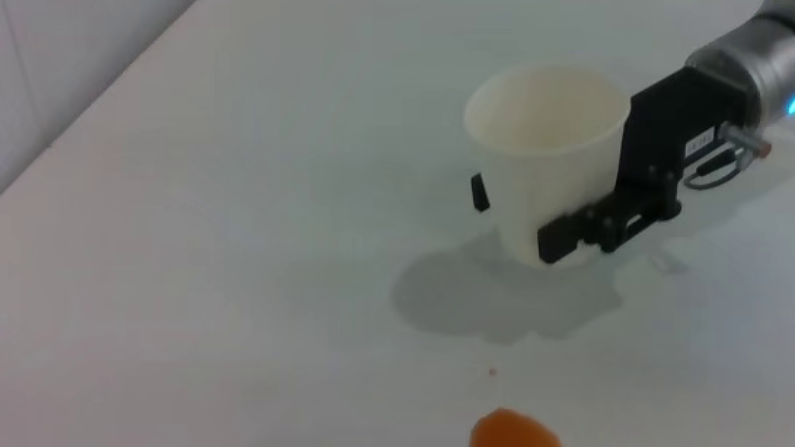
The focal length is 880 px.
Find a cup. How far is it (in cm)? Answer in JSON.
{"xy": [546, 162], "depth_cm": 39.7}
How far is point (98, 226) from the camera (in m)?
0.525
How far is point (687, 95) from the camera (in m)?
0.468
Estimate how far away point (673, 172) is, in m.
0.438
